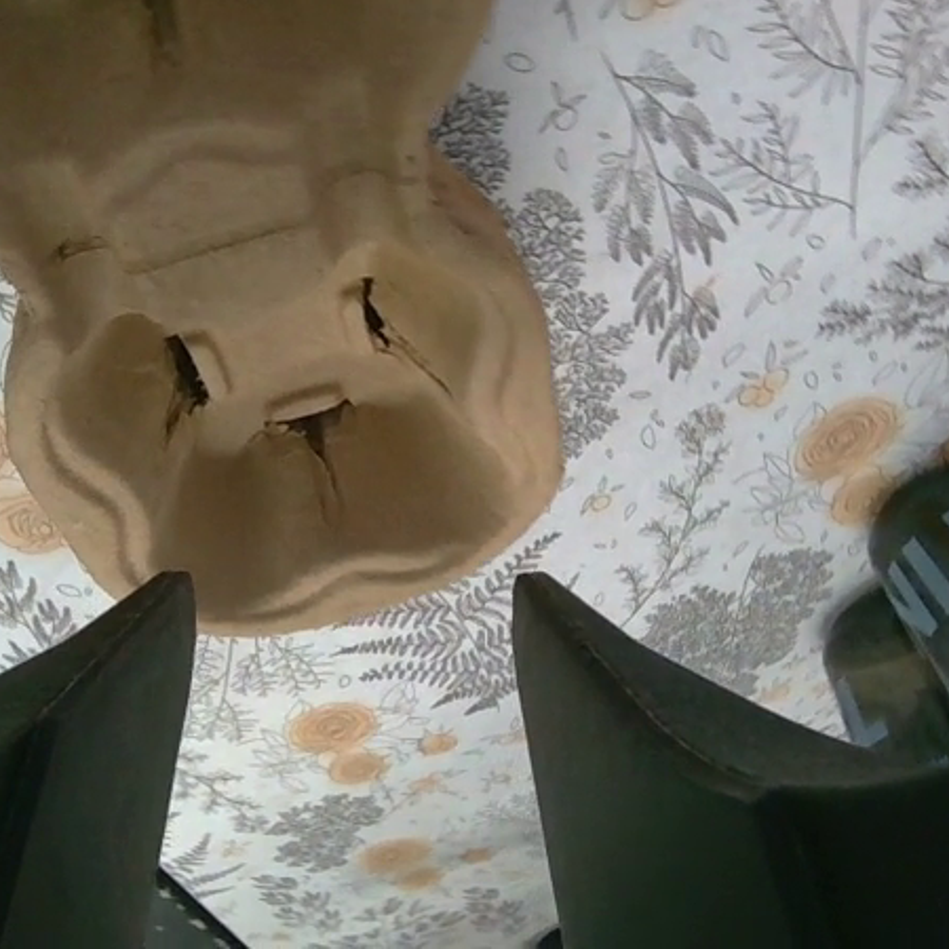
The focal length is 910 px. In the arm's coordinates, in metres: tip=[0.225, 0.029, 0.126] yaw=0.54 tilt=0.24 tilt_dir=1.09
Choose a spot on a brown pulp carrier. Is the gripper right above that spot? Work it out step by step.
Brown pulp carrier: at (273, 359)
Going straight down, the gripper lands at: (294, 321)
Gap right in the picture ≈ -0.005 m
Gap up in the picture ≈ -0.010 m
Picture right, in the arm's axes = (cos(yaw), sin(yaw)) = (cos(0.54), sin(0.54)) = (0.858, 0.514)
Picture up, in the arm's axes = (-sin(yaw), cos(yaw)) = (-0.514, 0.858)
Move = gap right * picture right + gap up * picture up = -0.005 * (0.858, 0.514) + (-0.010) * (-0.514, 0.858) = (0.001, -0.011) m
Goal = tip + move = (0.225, 0.029) + (0.001, -0.011) = (0.226, 0.018) m
Distance to move = sqrt(0.001^2 + (-0.011)^2) = 0.011 m
Lined up (within 0.02 m)? 0.011 < 0.02, so yes
